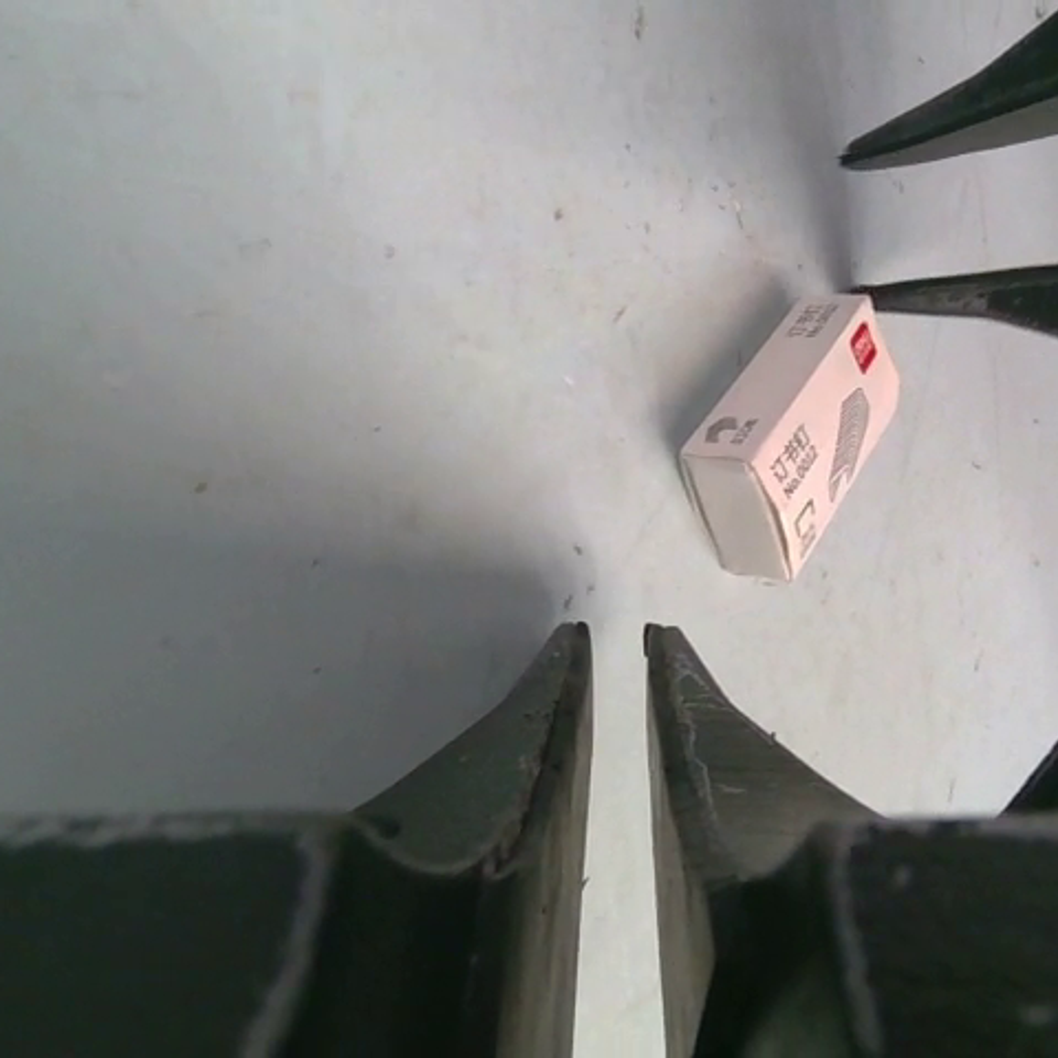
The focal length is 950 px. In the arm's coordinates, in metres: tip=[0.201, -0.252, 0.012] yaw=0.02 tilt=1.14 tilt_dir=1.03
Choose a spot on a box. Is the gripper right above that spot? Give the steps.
Box: at (781, 446)
Where the gripper would land: (574, 640)
Offset right in the image ≈ 0.032 m
Offset up in the image ≈ 0.032 m
Image right, in the arm's axes = (cos(yaw), sin(yaw)) = (cos(0.02), sin(0.02)) = (1.000, 0.020)
Image up, in the arm's axes = (-sin(yaw), cos(yaw)) = (-0.020, 1.000)
Move = offset right * image right + offset up * image up = 0.032 * (1.000, 0.020) + 0.032 * (-0.020, 1.000) = (0.031, 0.033) m
Target = tip + move = (0.201, -0.252) + (0.031, 0.033) = (0.232, -0.219) m
Distance to move = sqrt(0.031^2 + 0.033^2) = 0.045 m
Lined up (within 0.02 m)? 0.045 >= 0.02, so no
